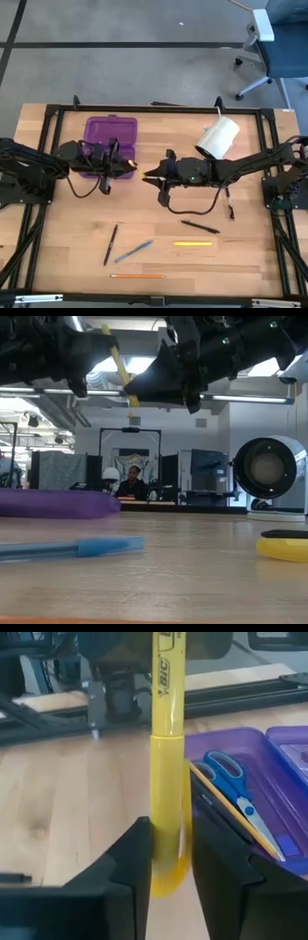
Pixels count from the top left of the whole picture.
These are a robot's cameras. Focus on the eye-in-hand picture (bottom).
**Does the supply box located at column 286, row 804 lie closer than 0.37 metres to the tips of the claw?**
Yes.

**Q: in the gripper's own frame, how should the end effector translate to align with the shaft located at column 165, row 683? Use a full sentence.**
The alignment correction needed for the shaft located at column 165, row 683 in the gripper's frame is 0.005 metres left and 0.055 metres up.

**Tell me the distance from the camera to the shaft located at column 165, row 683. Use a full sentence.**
Looking through the camera, the shaft located at column 165, row 683 is about 0.086 metres away.

